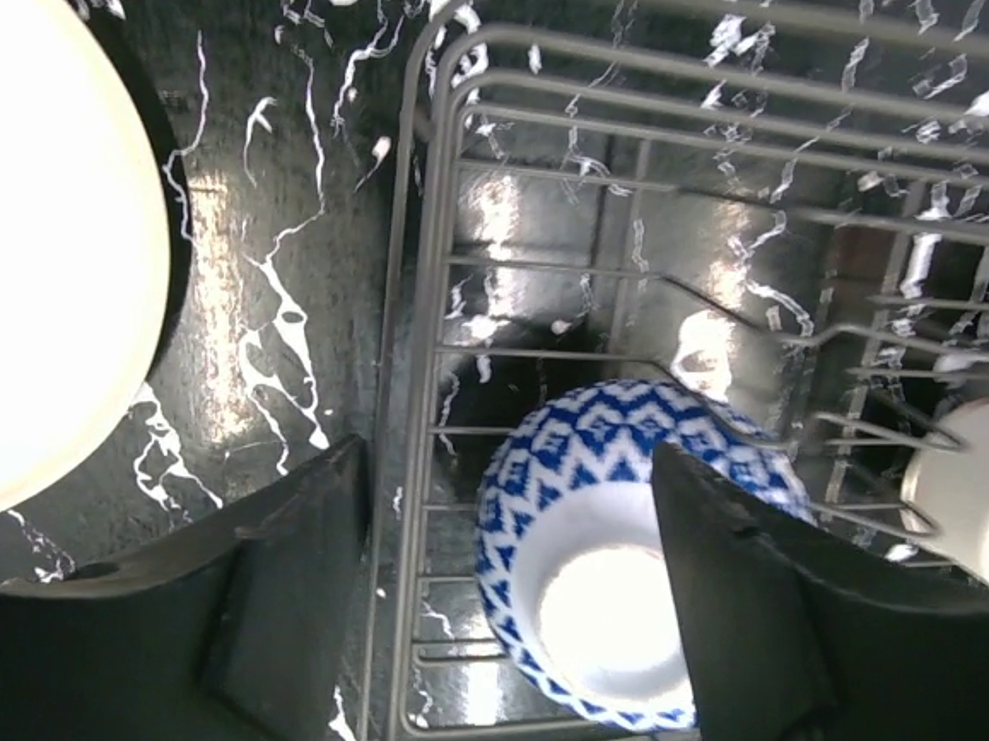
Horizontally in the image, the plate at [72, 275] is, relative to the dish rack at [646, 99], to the left.
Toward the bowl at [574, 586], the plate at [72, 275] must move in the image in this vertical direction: down.
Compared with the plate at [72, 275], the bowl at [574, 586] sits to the right in the photo.
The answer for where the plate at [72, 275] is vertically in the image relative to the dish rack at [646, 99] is down.
